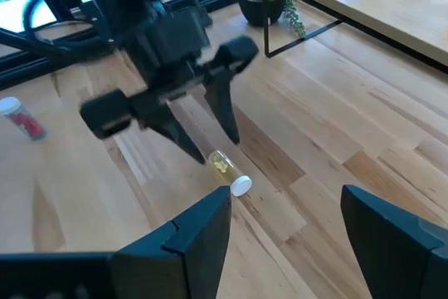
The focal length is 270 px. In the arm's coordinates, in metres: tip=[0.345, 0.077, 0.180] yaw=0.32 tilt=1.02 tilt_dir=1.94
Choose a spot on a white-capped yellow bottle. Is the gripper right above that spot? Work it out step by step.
White-capped yellow bottle: pixel (231, 175)
Spot straight below the gripper: (290, 290)
Gap right in the image ≈ -0.068 m
Gap up in the image ≈ 0.132 m
Image right, in the arm's axes = (cos(yaw), sin(yaw)) = (cos(0.32), sin(0.32)) = (0.949, 0.315)
Image up, in the arm's axes = (-sin(yaw), cos(yaw)) = (-0.315, 0.949)
Move = gap right × image right + gap up × image up = -0.068 × (0.949, 0.315) + 0.132 × (-0.315, 0.949) = (-0.106, 0.104) m
Goal = tip + move = (0.345, 0.077) + (-0.106, 0.104) = (0.239, 0.181) m
Length of the move = √((-0.106)² + 0.104²) = 0.148 m
Lined up (within 0.02 m)? 0.148 ≥ 0.02, so no
